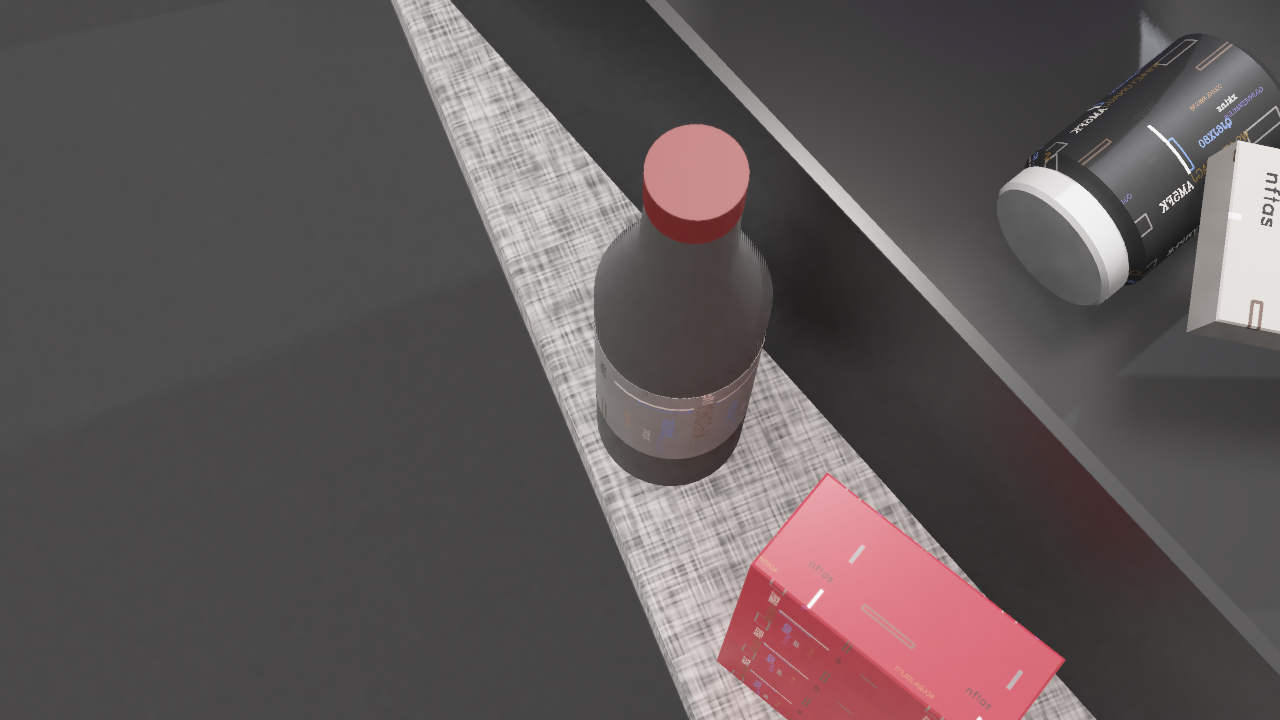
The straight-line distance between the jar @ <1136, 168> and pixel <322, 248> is 97.9 centimeters.
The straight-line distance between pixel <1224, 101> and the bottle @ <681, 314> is 27.2 centimeters.
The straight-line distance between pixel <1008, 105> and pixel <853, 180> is 7.8 centimeters.
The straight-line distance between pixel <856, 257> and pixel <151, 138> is 112.8 centimeters.
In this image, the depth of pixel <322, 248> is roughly 152.8 centimeters.
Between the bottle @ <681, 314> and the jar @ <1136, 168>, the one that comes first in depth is the bottle.
